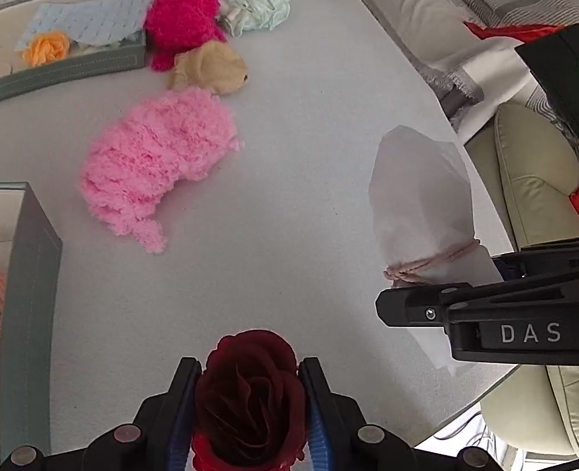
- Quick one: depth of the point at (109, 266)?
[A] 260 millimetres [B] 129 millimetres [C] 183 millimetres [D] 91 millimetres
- A
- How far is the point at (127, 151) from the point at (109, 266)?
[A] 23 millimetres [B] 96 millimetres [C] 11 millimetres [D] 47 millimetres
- B
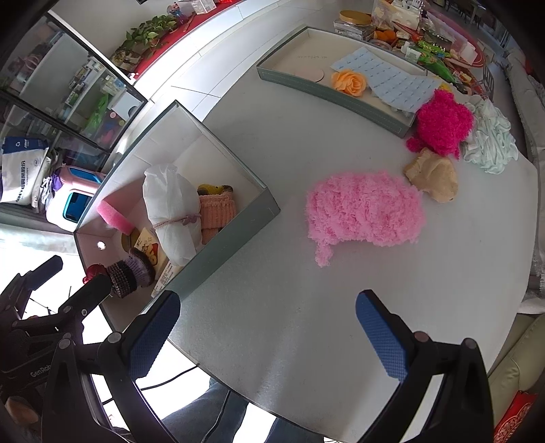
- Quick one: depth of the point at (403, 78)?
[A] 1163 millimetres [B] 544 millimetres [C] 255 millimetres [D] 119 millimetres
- C
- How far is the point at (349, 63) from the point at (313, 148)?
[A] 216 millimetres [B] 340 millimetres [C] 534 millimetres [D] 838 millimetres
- A
